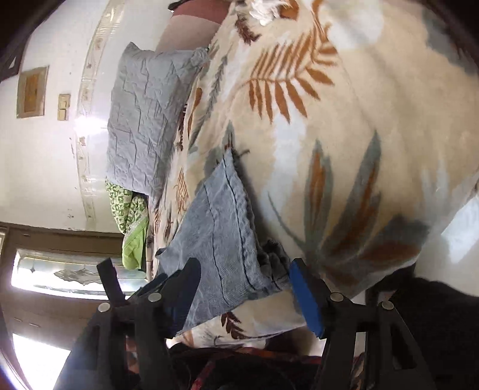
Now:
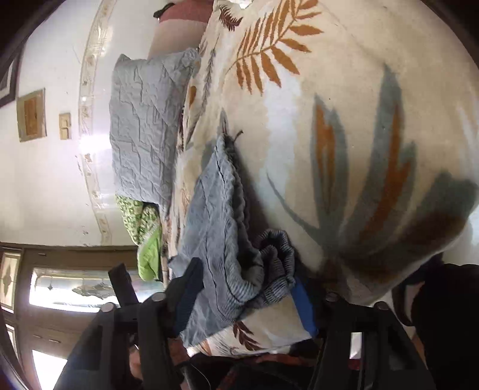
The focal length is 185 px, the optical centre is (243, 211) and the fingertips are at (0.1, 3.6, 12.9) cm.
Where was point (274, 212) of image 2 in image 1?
[271, 224]
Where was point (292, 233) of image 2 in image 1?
[284, 243]
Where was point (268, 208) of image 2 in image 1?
[267, 220]
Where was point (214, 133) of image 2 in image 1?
[219, 142]
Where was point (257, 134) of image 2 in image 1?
[263, 158]
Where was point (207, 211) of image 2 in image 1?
[211, 215]
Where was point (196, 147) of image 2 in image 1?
[200, 153]
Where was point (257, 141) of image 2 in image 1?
[262, 164]
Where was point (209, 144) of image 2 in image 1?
[213, 151]
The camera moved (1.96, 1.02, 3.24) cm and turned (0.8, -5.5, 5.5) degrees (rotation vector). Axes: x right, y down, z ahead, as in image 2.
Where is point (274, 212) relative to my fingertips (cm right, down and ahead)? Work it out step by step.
Match in image 1: (271, 224)
Lens distortion: small
Corrected for the turn = (271, 224) rotated by (-0.8, 5.5, -5.5) degrees = (291, 223)
Shift in x = 291 − 274 = 17 px
Pixels from centre = 291 − 243 = 48 px
Depth = (focal length × move right − pixels from centre × move ahead) ÷ shift = (185 × 1.96 − 48 × 3.24) ÷ 17 = (362.6 − 155.52) ÷ 17 = 207.08 ÷ 17 = 12.2 cm
Right of the camera = (x − centre x) × depth ÷ focal length = (274 − 243) × 12.2 ÷ 185 = 2.0 cm
Down from the camera = (y − centre y) × depth ÷ focal length = (212 − 211) × 12.2 ÷ 185 = 0.1 cm
Offset = (right, down, depth) − fingertips = (2.0, 0.1, 12.2) − (0.1, 3.6, 12.9) = (1.9, -3.5, -0.7) cm
Would the fingertips close on that exact spot? no
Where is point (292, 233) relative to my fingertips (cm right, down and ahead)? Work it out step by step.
Match in image 1: (284, 243)
Lens distortion: small
Corrected for the turn = (284, 243) rotated by (-0.8, 5.5, -5.5) degrees = (306, 242)
Shift in x = 306 − 292 = 14 px
Pixels from centre = 306 − 243 = 63 px
Depth = (focal length × move right − pixels from centre × move ahead) ÷ shift = (185 × 1.96 − 63 × 3.24) ÷ 14 = (362.6 − 204.12) ÷ 14 = 158.48 ÷ 14 = 11.3 cm
Right of the camera = (x − centre x) × depth ÷ focal length = (292 − 243) × 11.3 ÷ 185 = 3.0 cm
Down from the camera = (y − centre y) × depth ÷ focal length = (233 − 211) × 11.3 ÷ 185 = 1.3 cm
Offset = (right, down, depth) − fingertips = (3.0, 1.3, 11.3) − (0.1, 3.6, 12.9) = (2.9, -2.3, -1.6) cm
Would the fingertips close on that exact spot? no
